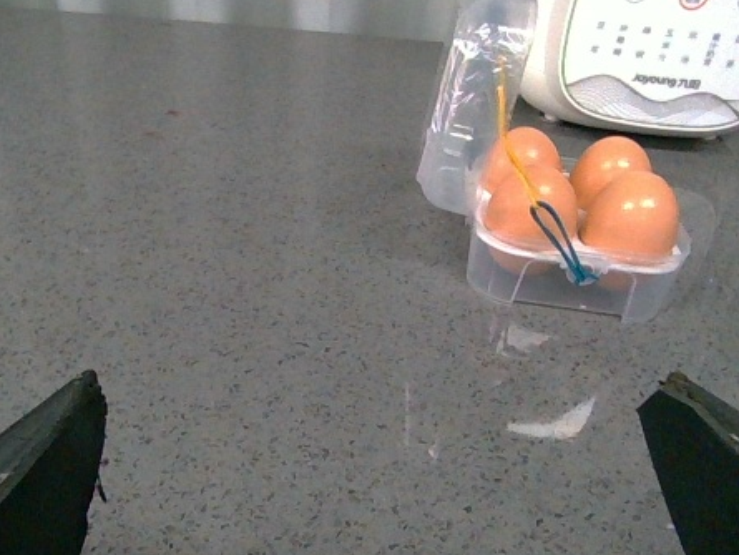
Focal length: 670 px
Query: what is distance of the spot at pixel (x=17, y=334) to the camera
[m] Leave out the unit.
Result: 0.277
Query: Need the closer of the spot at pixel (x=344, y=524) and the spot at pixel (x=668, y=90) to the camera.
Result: spot at pixel (x=344, y=524)
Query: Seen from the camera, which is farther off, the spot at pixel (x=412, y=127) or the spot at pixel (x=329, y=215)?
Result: spot at pixel (x=412, y=127)
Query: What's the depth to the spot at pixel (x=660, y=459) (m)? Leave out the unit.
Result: 0.102
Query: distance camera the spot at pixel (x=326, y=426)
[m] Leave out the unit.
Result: 0.254
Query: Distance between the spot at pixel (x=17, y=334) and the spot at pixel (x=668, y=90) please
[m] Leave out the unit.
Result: 0.449
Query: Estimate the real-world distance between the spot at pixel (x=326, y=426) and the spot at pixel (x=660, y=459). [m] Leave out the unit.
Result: 0.165
